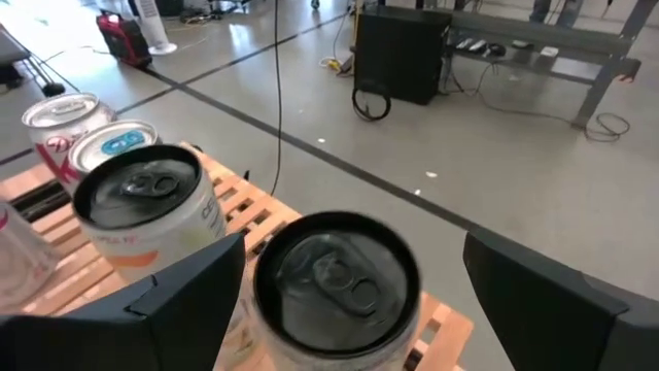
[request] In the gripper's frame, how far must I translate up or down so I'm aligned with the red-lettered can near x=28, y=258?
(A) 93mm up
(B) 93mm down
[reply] (B) 93mm down
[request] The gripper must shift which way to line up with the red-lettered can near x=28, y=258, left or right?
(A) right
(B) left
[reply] (B) left
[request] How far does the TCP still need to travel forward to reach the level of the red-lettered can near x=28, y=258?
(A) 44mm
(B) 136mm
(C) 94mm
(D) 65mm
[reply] (B) 136mm
